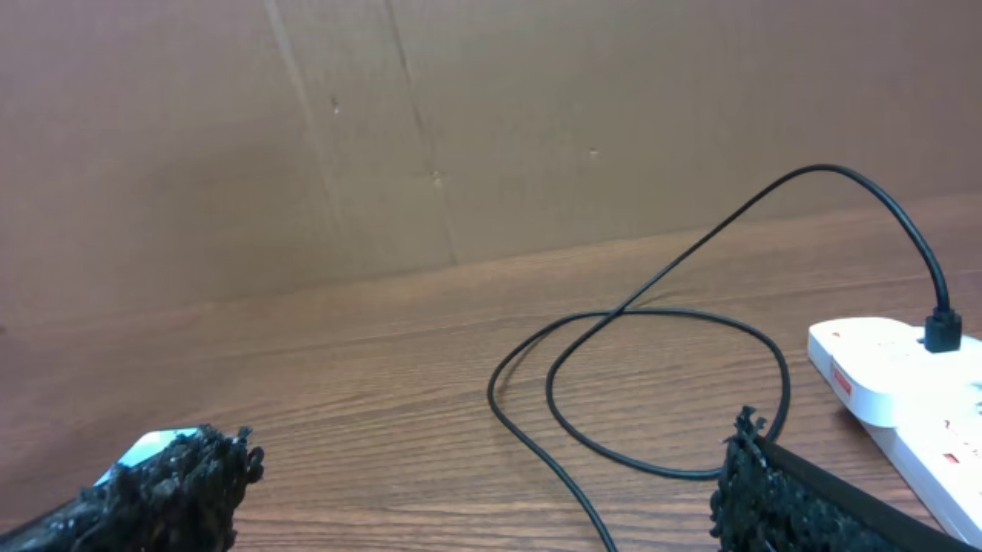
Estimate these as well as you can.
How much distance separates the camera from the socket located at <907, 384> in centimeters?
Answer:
25.4
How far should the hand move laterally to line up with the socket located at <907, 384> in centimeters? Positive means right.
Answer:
21.6
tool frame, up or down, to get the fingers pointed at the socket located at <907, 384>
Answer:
down
